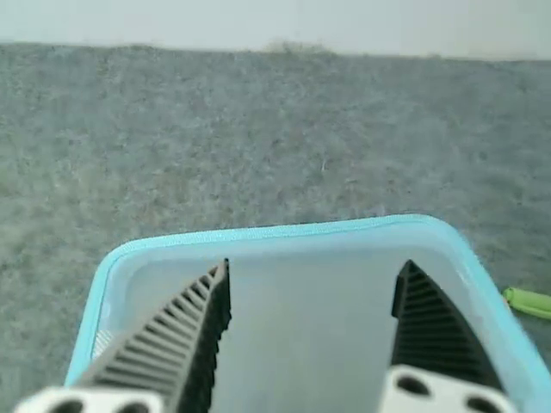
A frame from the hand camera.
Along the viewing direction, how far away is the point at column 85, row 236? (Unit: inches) About 9.1 inches from the camera.
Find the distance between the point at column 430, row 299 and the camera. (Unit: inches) It's about 4.2 inches away.
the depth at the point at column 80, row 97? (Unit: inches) Maybe 12.1 inches.
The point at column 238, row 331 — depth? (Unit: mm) About 203 millimetres.
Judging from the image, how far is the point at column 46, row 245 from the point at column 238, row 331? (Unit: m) approx 0.123 metres
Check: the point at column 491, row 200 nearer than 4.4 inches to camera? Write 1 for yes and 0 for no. 0
